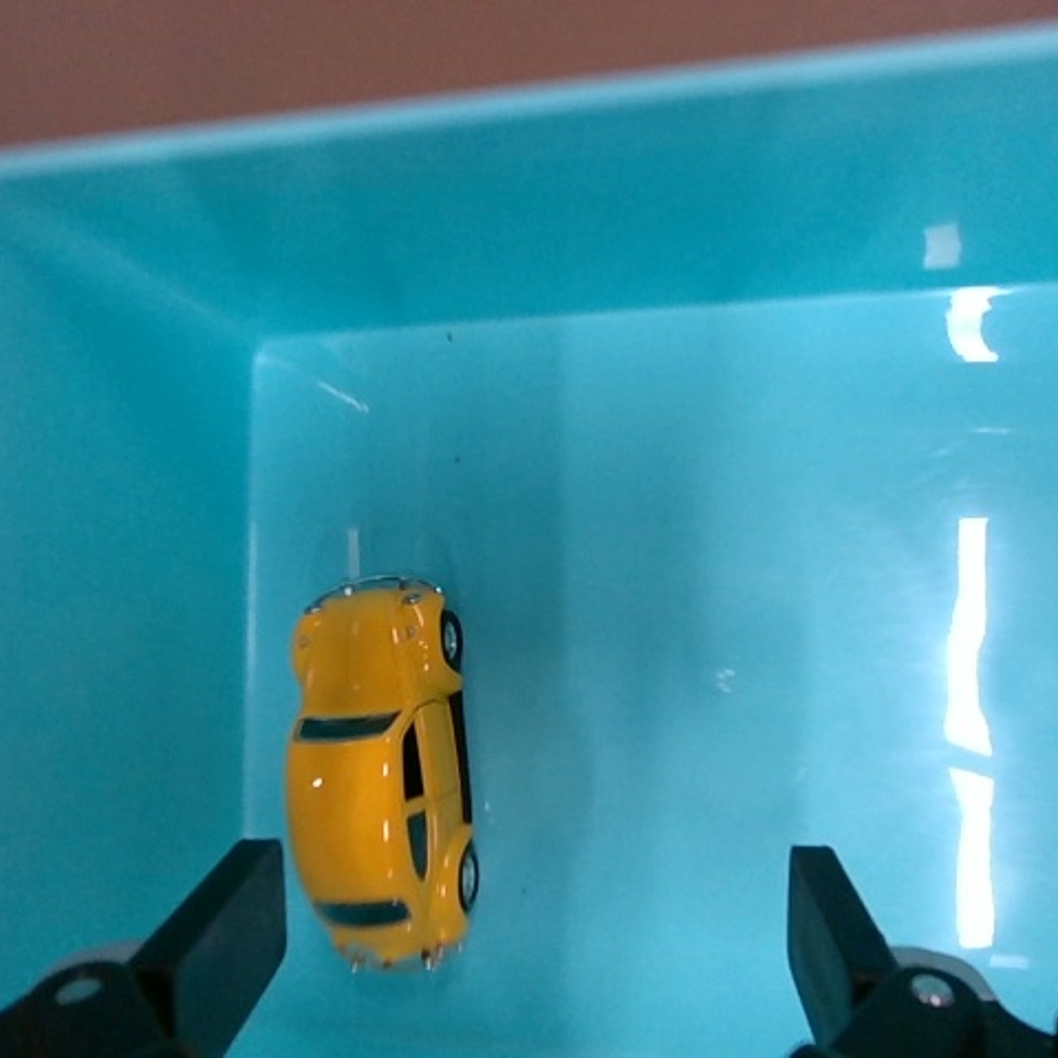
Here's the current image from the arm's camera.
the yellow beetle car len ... 10.0 cm.
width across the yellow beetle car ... 4.8 cm.
